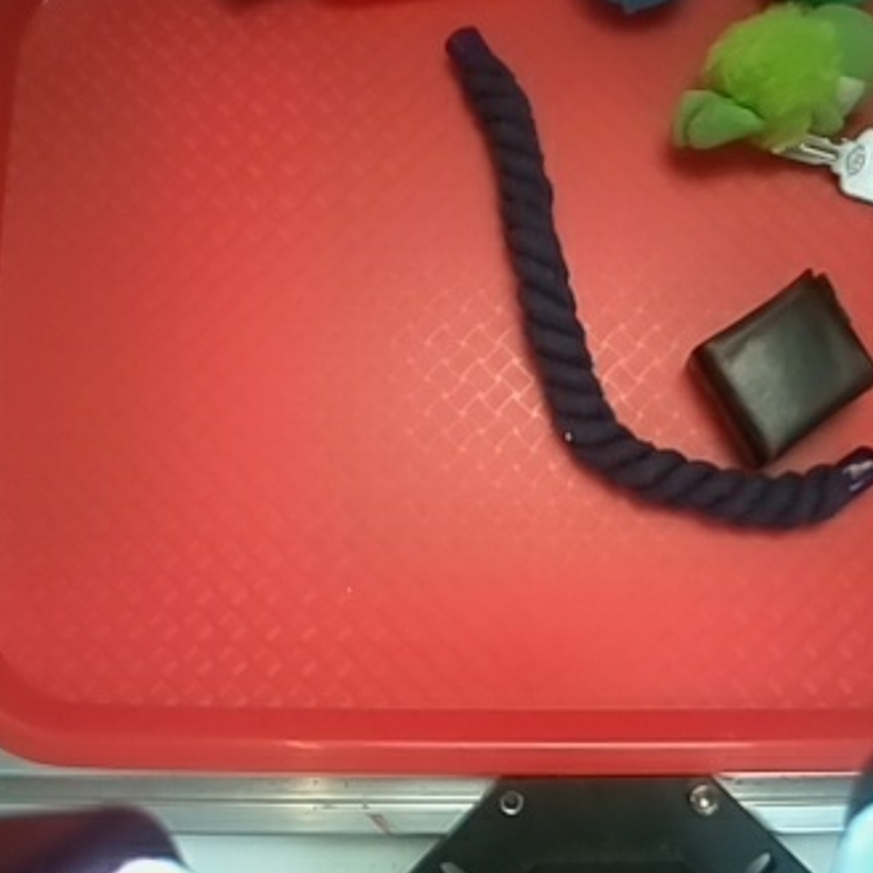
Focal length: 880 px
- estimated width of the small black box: 2 in
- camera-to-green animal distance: 10 in
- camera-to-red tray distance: 11 in
